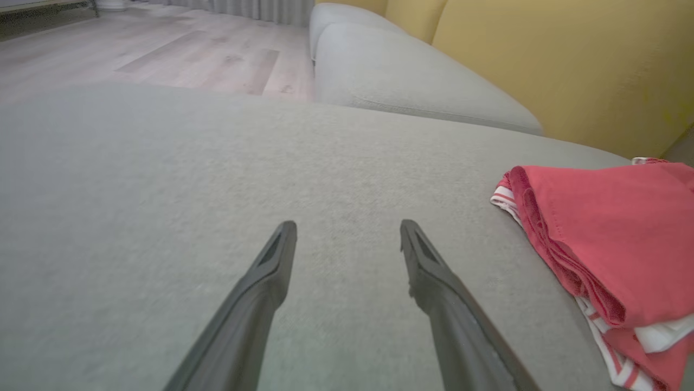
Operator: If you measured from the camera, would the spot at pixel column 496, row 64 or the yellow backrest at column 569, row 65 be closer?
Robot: The yellow backrest at column 569, row 65
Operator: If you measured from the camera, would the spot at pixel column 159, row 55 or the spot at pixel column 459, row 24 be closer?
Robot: The spot at pixel column 459, row 24
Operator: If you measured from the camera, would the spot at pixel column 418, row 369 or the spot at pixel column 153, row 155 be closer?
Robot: The spot at pixel column 418, row 369
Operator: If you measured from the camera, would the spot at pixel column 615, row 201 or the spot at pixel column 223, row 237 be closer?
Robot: The spot at pixel column 223, row 237
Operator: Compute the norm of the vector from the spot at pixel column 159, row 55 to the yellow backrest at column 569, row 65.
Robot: Roughly 198.8 cm
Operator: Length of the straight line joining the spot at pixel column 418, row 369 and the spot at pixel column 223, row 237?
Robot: Roughly 13.9 cm
